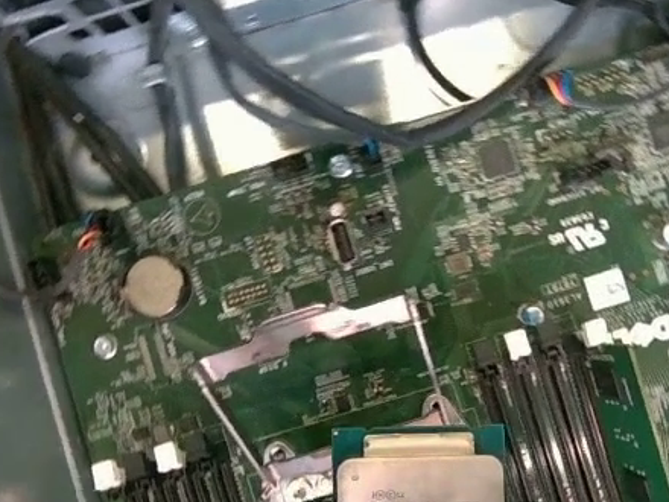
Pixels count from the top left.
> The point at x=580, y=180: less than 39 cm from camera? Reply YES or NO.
YES
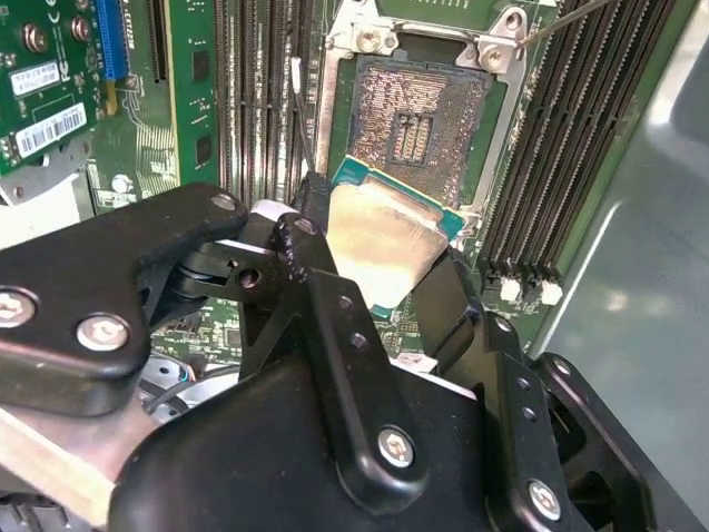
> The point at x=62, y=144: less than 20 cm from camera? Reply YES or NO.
YES
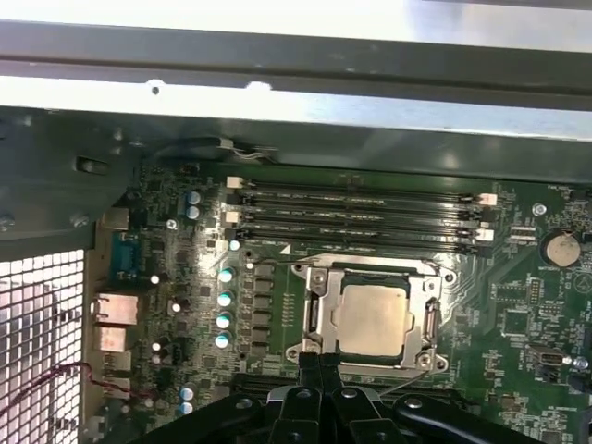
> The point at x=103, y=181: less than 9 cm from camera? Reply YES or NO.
NO
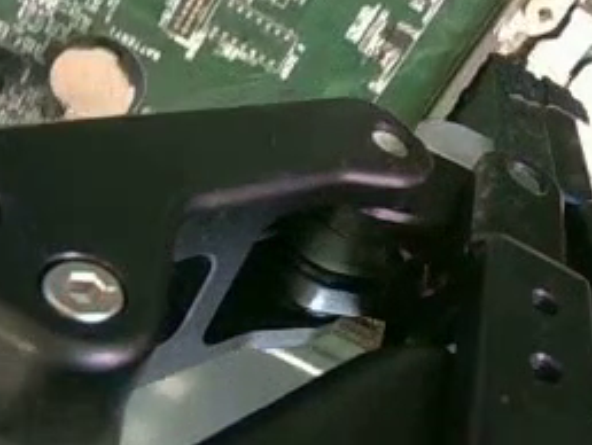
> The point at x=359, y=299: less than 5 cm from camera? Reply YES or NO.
NO
